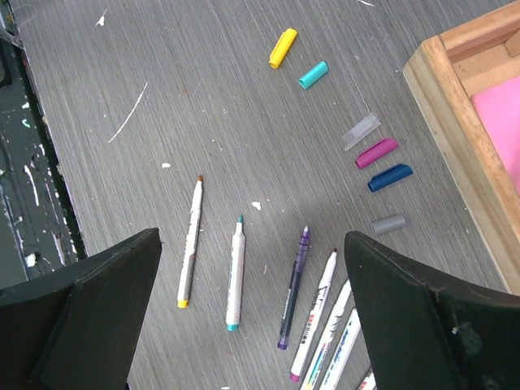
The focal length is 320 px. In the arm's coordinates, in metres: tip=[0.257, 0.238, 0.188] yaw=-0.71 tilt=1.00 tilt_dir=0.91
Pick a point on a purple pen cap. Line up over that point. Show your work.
Purple pen cap: at (379, 149)
Going straight down, the gripper lands at: (266, 238)
Gap right in the picture ≈ 0.111 m
Gap up in the picture ≈ 0.085 m
Picture right, in the arm's axes = (cos(yaw), sin(yaw)) = (cos(-0.71), sin(-0.71)) = (0.758, -0.652)
Picture up, in the arm's axes = (-sin(yaw), cos(yaw)) = (0.652, 0.758)
Move = gap right · picture right + gap up · picture up = 0.111 · (0.758, -0.652) + 0.085 · (0.652, 0.758) = (0.140, -0.008) m
New position = tip + move = (0.257, 0.238) + (0.140, -0.008) = (0.397, 0.230) m
Length of the move = √(0.140² + (-0.008)²) = 0.140 m
Lined up already (within 0.02 m)? 0.140 ≥ 0.02, so no
